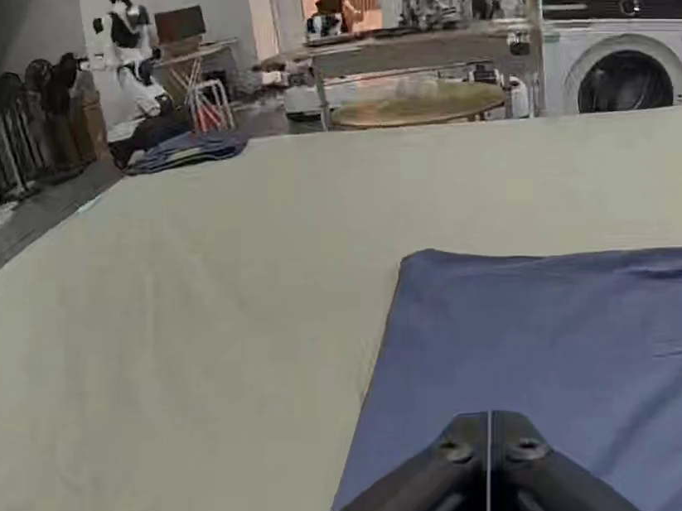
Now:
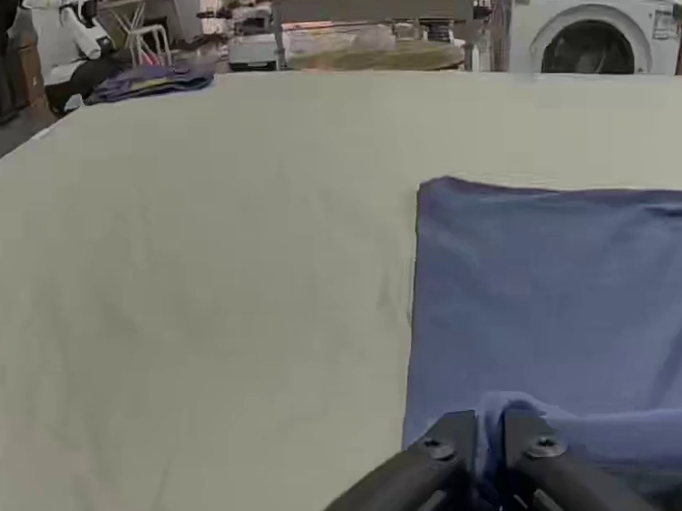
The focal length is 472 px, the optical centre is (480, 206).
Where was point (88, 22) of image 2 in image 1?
[146, 81]
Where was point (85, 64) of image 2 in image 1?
[146, 121]
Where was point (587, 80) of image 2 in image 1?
[600, 123]
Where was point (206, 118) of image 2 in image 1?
[223, 195]
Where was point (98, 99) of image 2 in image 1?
[137, 171]
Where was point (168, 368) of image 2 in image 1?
[164, 432]
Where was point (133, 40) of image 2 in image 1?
[192, 95]
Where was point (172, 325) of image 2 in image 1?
[172, 394]
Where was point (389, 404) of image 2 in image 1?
[332, 478]
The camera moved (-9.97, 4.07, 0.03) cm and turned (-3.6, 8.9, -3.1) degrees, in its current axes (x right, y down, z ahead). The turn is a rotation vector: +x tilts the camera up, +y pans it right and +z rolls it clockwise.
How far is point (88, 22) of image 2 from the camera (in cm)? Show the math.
Same point in image 1: (146, 81)
Lens distortion: too large to triangulate
Depth ≈ 253.5 cm
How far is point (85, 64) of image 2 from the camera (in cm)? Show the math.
Same point in image 1: (146, 121)
Lens distortion: too large to triangulate
Depth ≈ 252.6 cm
